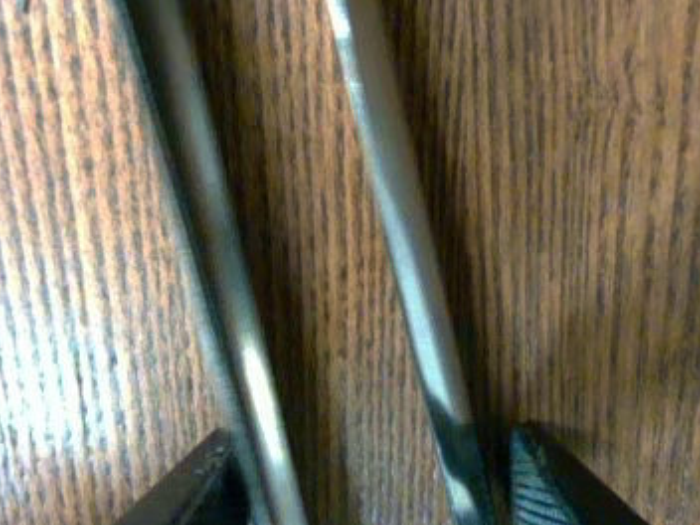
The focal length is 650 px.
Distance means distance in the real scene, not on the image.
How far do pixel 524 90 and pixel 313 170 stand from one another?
28 millimetres

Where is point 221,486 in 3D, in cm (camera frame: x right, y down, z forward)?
(-1.6, 2.8, 8.3)

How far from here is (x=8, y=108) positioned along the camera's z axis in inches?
3.19

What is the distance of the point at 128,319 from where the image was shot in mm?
92

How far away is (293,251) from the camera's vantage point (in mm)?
86

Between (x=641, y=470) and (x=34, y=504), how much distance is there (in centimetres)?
9.4

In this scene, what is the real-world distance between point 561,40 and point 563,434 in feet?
0.185

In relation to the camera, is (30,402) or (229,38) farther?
(30,402)

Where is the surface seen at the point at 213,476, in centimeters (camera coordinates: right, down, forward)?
(-1.6, 2.5, 7.9)

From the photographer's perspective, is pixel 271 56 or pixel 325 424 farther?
pixel 325 424

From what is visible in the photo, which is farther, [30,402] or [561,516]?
[30,402]

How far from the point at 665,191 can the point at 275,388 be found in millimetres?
59

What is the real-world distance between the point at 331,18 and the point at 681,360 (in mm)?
67

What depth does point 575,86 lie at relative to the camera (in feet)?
0.249

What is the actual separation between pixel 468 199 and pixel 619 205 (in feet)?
0.065

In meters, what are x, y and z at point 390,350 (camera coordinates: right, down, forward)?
(0.006, 0.012, 0.091)

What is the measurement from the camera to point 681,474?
9.7 cm

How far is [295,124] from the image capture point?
0.080 m

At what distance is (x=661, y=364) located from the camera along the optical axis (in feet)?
0.296

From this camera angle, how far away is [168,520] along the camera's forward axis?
6.8 centimetres

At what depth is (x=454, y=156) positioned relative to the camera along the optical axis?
8.0 cm
